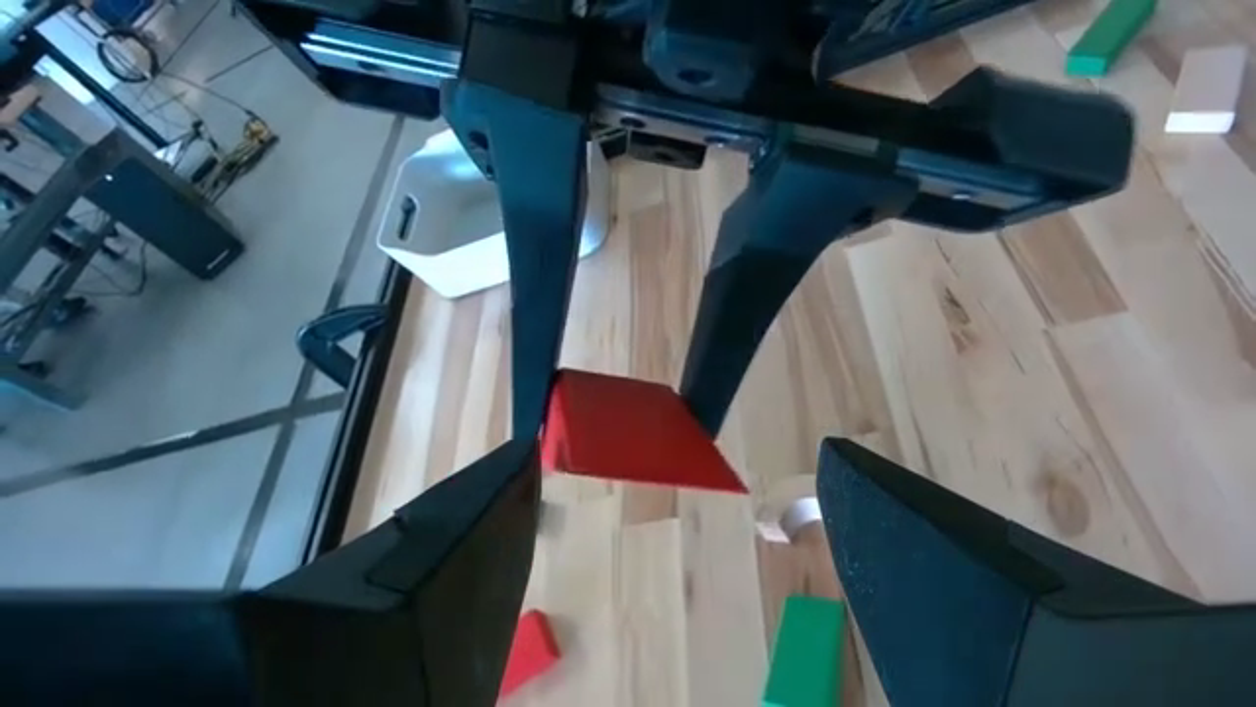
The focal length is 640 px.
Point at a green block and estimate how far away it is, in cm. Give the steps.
Pixel: (805, 674)
Opposite edges: (774, 650), (838, 658)
Apparent span = sqrt((838 - 774)**2 + (658 - 650)**2) = 64 px
Actual span ~ 3.0 cm
Depth = focal length * actual span / apparent span = 640 * 3.0 / 64 = 30.0 cm
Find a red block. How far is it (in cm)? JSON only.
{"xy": [534, 649], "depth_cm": 36.4}
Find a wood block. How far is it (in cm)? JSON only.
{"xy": [1209, 79], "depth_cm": 39.1}
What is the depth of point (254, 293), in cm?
283.4
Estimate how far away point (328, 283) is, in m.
2.59
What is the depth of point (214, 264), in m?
3.09
